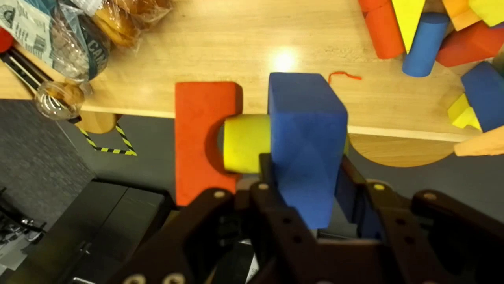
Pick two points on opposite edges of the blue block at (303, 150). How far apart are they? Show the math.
Physical size ~ 3.8 cm
Opposite edges: (270, 150), (343, 150)
Apparent size = 343 - 270 = 73 px
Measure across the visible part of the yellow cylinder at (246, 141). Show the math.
Physical size ~ 3.4 cm
Opposite edges: (246, 114), (246, 173)
Apparent size = 173 - 114 = 59 px
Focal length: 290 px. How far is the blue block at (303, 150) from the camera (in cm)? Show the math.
Depth = focal length * physical size / apparent size = 290 * 3.8 / 73 = 15.1 cm
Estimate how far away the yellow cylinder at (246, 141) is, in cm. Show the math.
Depth = focal length * physical size / apparent size = 290 * 3.4 / 59 = 16.7 cm
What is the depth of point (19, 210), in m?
4.481
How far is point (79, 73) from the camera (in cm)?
55.5
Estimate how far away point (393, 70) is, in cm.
45.9
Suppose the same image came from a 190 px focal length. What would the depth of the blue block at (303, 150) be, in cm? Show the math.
Depth = focal length * physical size / apparent size = 190 * 3.8 / 73 = 9.9 cm
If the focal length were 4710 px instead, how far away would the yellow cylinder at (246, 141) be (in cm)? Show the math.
Depth = focal length * physical size / apparent size = 4710 * 3.4 / 59 = 271.4 cm
